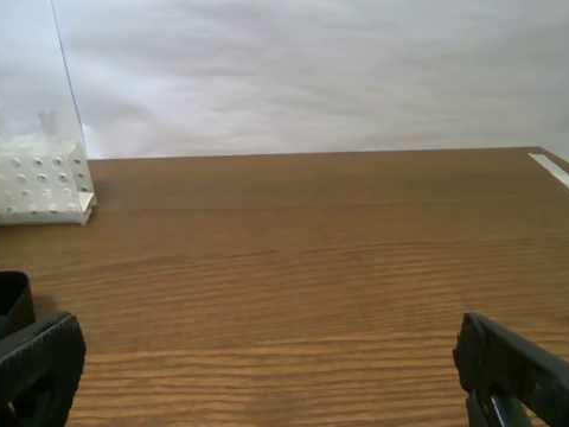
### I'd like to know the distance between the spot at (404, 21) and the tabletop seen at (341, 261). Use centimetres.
38.1 centimetres

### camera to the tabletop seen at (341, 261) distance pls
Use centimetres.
40.7 centimetres

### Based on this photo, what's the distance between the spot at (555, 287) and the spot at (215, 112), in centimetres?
48.3 centimetres

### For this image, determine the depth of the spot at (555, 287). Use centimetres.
38.8 centimetres

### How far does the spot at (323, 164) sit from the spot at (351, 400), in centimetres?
39.9 centimetres

